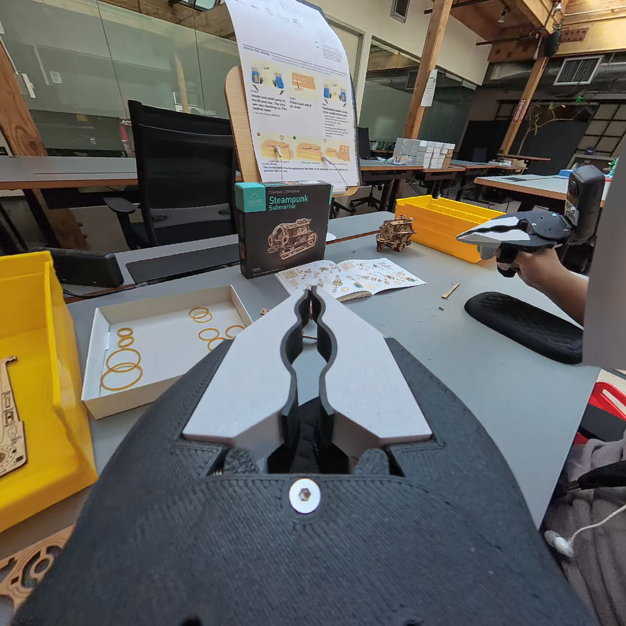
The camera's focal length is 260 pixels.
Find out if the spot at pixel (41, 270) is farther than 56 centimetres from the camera No.
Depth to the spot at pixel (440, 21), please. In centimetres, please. The estimated depth of the spot at pixel (440, 21) from the camera is 358.9 centimetres.
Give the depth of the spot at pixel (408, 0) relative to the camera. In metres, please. The depth of the spot at pixel (408, 0) is 4.531 metres.
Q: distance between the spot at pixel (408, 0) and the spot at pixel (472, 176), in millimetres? The straight-line distance between the spot at pixel (408, 0) and the spot at pixel (472, 176) is 3296 millimetres.
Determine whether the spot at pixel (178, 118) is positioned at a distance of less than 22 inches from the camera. No.
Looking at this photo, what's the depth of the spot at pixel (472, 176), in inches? The range from the camera to the spot at pixel (472, 176) is 169.4 inches.
